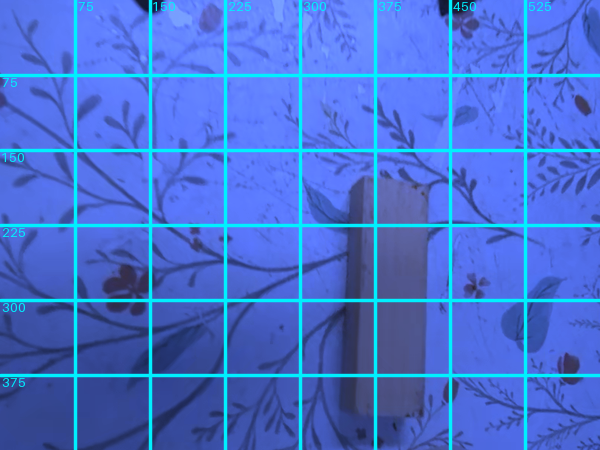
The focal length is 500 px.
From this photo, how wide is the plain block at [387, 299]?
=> 0.027 meters
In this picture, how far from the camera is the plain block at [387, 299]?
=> 0.168 meters
